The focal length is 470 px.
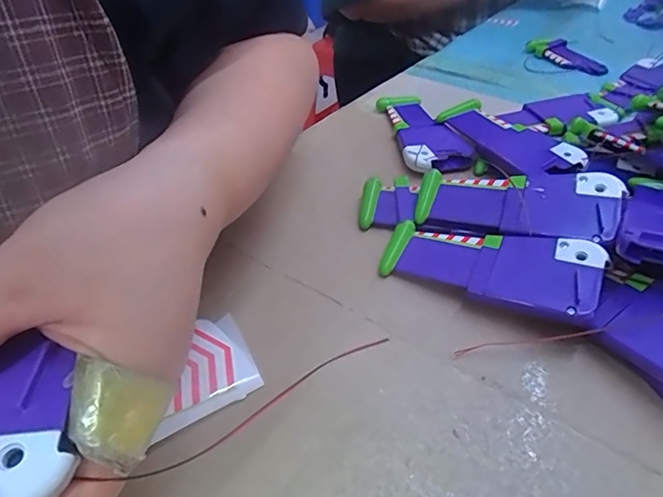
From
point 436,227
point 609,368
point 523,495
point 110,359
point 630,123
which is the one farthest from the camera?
point 630,123

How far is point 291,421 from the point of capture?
224mm

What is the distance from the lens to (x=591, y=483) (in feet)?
0.660

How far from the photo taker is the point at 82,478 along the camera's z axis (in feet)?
0.432

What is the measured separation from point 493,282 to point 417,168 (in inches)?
5.06

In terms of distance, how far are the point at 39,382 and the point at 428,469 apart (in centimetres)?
15.7

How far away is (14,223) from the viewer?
15.6cm

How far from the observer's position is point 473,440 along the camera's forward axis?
0.217 meters

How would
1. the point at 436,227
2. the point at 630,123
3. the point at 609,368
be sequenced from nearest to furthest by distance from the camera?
the point at 609,368 < the point at 436,227 < the point at 630,123

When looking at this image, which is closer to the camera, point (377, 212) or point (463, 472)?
point (463, 472)

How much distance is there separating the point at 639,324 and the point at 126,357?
235 millimetres

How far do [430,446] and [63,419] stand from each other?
0.151 meters

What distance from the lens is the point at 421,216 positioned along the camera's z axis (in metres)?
0.311

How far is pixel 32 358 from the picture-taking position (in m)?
0.139

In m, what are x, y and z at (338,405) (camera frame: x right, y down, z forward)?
(0.003, 0.077, 0.229)

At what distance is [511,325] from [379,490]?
0.375 feet

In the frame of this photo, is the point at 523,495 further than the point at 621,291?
No

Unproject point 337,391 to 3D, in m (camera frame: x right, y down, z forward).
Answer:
(0.003, 0.071, 0.234)

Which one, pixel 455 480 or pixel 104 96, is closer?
pixel 104 96

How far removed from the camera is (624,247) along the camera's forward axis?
23.7 cm

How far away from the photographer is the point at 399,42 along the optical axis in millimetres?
711

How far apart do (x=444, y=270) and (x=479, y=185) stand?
0.245ft

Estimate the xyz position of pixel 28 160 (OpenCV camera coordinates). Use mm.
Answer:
(-98, -29, 152)
